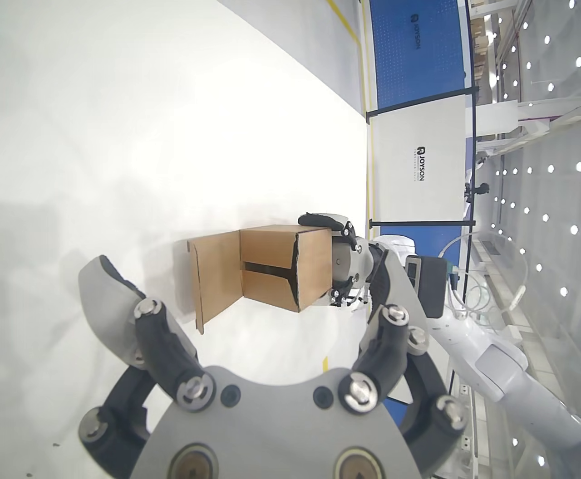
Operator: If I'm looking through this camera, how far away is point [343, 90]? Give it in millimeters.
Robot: Around 2126 millimeters
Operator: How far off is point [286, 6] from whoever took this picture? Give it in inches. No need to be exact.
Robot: Around 51 inches
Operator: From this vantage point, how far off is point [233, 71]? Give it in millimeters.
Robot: Around 219 millimeters
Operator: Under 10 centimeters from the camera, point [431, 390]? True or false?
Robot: True
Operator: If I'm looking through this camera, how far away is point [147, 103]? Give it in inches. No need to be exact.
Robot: Around 6 inches
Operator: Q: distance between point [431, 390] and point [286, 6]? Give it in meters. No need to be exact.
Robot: Around 2.00 meters
